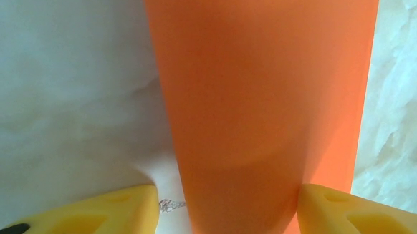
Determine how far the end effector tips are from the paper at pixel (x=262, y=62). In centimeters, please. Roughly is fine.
5 centimeters.

